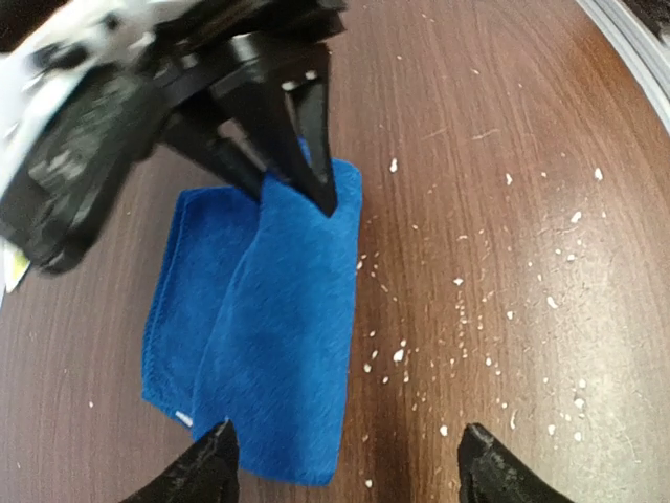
Does aligning the hand with the blue towel at x=247, y=335 involve moving right? True or false?
False
What distance along the pointing axis separates the jaws from the blue towel at x=247, y=335?
I'd say 43 mm.
Estimate the vertical offset, in the gripper's own frame, from the end-effector axis to the blue towel at x=247, y=335.
A correction of 7 mm up.
